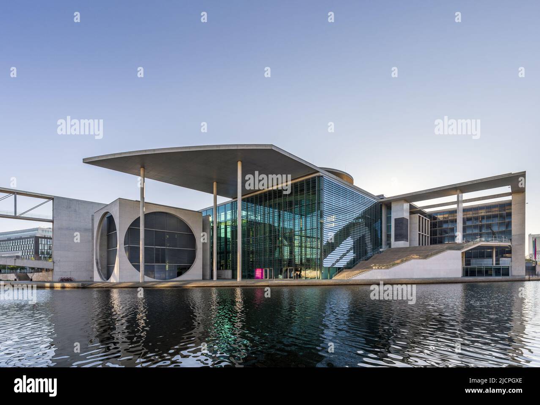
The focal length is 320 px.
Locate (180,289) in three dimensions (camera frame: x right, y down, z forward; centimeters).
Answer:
(-734, 714, 2602)

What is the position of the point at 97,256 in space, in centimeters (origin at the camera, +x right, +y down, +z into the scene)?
(-2127, 664, 3912)

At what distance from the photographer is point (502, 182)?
41.9 meters

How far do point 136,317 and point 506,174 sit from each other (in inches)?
1781

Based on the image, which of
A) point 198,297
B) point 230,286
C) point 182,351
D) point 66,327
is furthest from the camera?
point 230,286

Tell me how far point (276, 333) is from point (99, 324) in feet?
20.6

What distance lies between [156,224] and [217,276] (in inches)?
612

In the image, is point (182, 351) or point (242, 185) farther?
point (242, 185)

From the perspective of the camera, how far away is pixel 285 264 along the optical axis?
39.0 meters

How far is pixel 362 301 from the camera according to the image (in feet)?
55.5

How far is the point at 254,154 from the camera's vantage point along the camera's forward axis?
107 ft

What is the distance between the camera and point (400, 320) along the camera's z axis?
449 inches

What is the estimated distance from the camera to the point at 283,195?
40.9 metres

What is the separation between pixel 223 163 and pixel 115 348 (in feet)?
91.8

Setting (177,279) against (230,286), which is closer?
(230,286)

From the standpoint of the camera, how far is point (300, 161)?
3458 centimetres

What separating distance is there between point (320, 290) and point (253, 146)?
1489 centimetres

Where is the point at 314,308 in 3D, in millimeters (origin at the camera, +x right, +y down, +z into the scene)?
(2030, 4802, 14459)

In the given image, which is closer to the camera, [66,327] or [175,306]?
[66,327]

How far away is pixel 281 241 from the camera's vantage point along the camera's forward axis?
1568 inches

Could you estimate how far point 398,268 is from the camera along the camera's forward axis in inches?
1393

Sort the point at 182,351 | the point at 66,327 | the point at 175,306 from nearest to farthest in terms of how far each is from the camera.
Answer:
the point at 182,351 < the point at 66,327 < the point at 175,306
